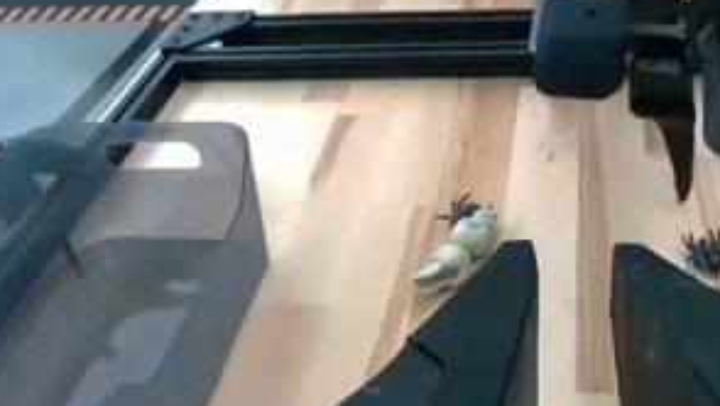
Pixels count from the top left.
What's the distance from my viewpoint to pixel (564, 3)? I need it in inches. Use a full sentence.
The depth of pixel (564, 3) is 13.7 in.

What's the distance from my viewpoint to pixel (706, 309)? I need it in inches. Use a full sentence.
The depth of pixel (706, 309) is 3.1 in.

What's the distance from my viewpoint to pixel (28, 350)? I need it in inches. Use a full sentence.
The depth of pixel (28, 350) is 18.4 in.

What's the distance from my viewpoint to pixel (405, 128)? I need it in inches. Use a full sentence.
The depth of pixel (405, 128) is 22.0 in.

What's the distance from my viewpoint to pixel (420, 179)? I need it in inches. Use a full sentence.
The depth of pixel (420, 179) is 20.2 in.

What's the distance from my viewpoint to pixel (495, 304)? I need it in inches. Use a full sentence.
The depth of pixel (495, 304) is 3.3 in.

